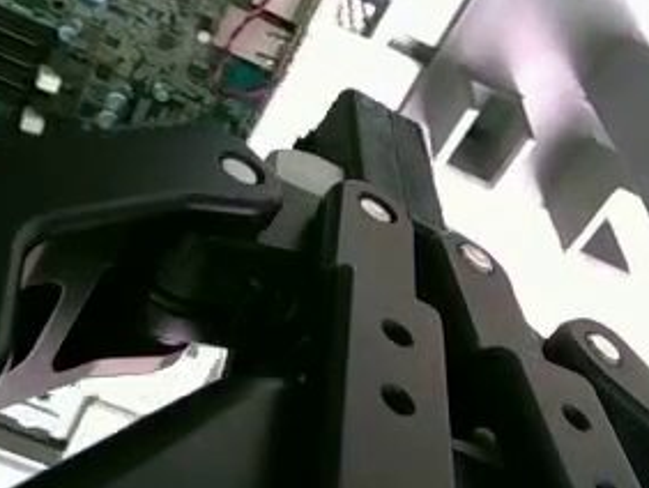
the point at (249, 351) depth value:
113 mm
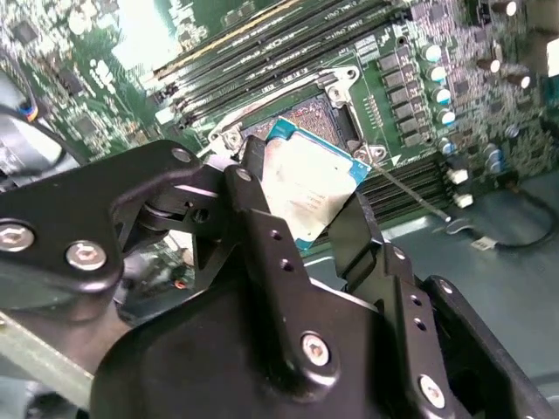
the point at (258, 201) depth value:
105 mm
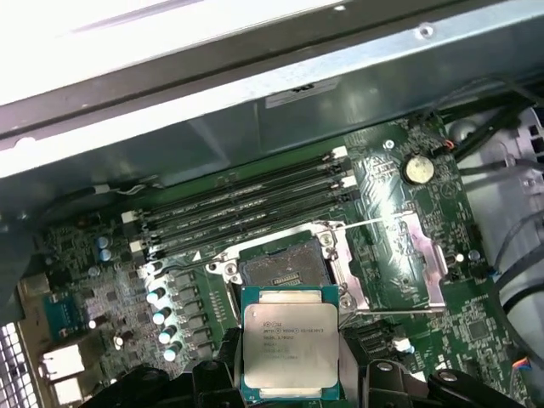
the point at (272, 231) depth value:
241 mm
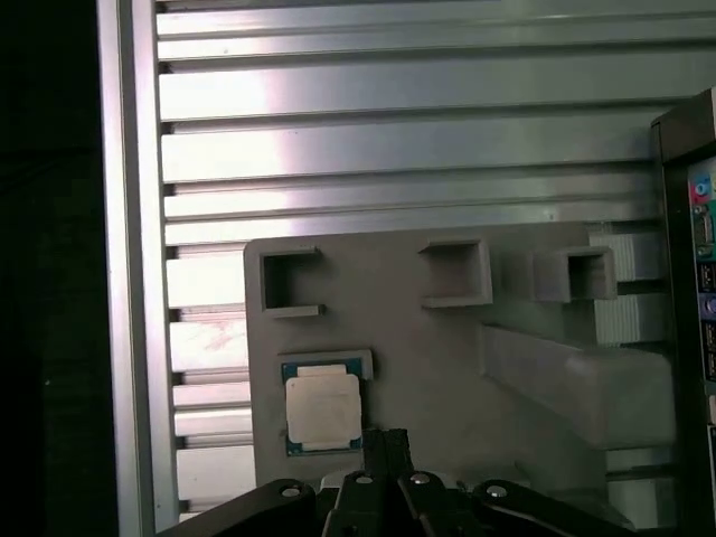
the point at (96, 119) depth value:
1104 mm
